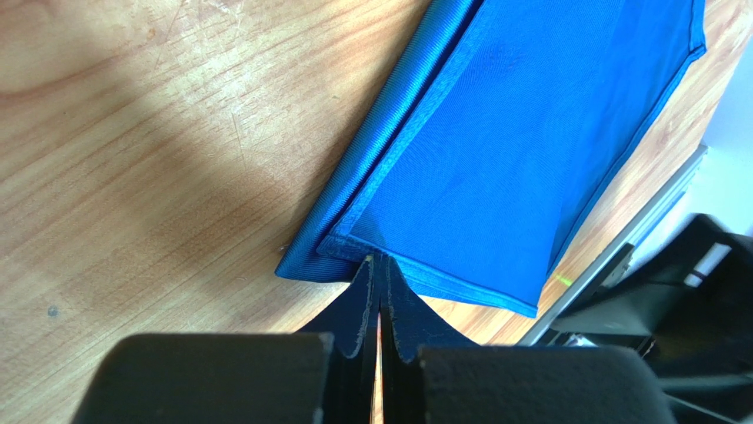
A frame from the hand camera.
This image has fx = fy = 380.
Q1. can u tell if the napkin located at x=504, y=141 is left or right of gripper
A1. Right.

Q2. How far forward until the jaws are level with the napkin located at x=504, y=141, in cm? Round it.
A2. Approx. 6cm.

